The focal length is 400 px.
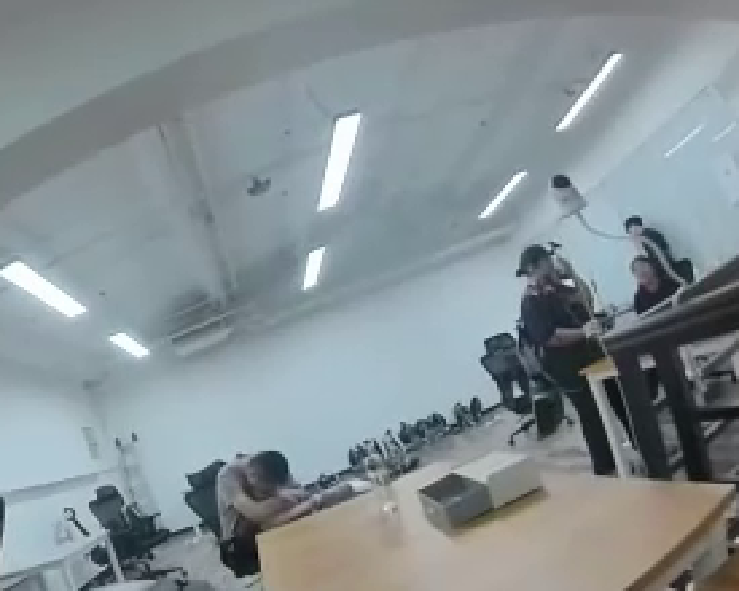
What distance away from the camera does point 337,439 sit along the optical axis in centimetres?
594.3

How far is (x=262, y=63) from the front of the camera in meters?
1.248

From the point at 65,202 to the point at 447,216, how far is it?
5.789 metres

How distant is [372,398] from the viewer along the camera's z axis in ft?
20.443

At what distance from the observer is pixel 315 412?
19.564 ft

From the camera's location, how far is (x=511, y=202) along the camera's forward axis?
24.769 ft

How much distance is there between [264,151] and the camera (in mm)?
4073

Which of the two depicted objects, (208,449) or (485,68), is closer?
(485,68)

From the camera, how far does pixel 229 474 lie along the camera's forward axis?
212.2cm

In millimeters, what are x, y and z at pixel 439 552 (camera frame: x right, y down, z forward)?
(191, 537, 828)

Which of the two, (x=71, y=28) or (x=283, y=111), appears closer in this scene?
(x=71, y=28)

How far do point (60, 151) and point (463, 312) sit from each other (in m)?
6.397

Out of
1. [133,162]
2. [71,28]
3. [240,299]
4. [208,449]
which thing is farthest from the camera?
[240,299]

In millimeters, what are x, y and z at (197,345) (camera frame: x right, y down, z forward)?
(-2510, 694, 5709)

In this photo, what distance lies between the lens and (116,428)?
5.136 meters

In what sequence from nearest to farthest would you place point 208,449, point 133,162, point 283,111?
point 133,162 < point 283,111 < point 208,449

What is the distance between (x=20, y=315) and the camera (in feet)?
11.211

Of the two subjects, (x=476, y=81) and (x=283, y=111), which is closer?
(x=283, y=111)

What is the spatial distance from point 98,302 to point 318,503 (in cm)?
386.6

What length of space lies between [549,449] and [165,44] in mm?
4148

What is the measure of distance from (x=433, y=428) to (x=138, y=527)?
453.8 cm

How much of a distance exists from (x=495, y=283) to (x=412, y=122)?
123.44 inches

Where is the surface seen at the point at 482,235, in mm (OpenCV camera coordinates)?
(1869, -1000, 7322)
